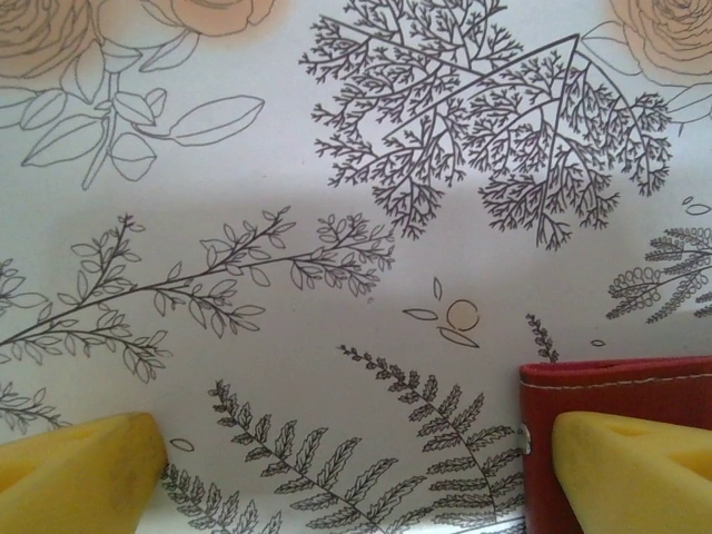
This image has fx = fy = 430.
* **point column 170, row 355 distance from lens:** 93 mm
* **point column 149, row 69 depth (from camera):** 89 mm
* **distance camera to point column 60, row 141:** 88 mm
* **distance from point column 149, row 69 to point column 170, row 355:** 60 mm
* **camera-to-point column 473, row 166 distance:** 96 mm
* **point column 448, row 247 camera range:** 97 mm
* **distance from point column 60, row 141 to point column 293, row 391:** 71 mm
* **point column 293, row 391 depth:** 96 mm
